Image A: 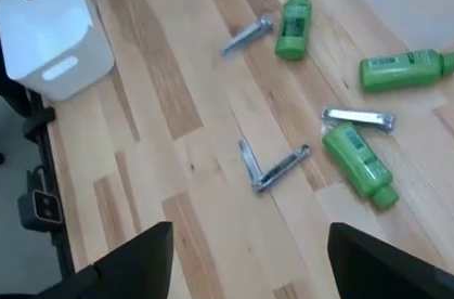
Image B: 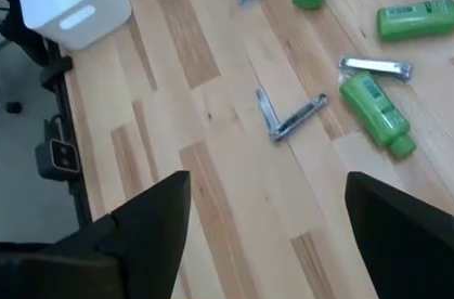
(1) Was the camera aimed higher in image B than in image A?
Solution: no
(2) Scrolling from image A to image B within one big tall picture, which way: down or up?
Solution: down
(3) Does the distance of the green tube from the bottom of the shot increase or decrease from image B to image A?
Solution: decrease
